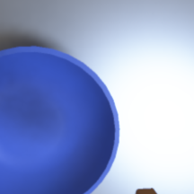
Question: Find the depth of the bowl near (x=30, y=130). I need it in centimetres.
Answer: approx. 18.8 centimetres

Question: What's the as-the-crow-flies distance from point (x=32, y=178) to the bowl near (x=30, y=130)? I need it in centimetres.
Answer: approx. 3.4 centimetres

Question: From the camera, how far is point (x=74, y=151)? I need it in centimetres.
Answer: approx. 19.5 centimetres

Question: What depth would a depth sensor at the camera report for point (x=32, y=178)? I need it in centimetres.
Answer: approx. 19.2 centimetres

Question: I want to know how far point (x=57, y=89) is from the camera. I need it in centimetres.
Answer: approx. 18.5 centimetres

Question: From point (x=74, y=151), how far is point (x=84, y=78)? I need it in centimetres.
Answer: approx. 5.4 centimetres

Question: what depth is point (x=84, y=78) at
I need it in centimetres.
Answer: approx. 17.1 centimetres

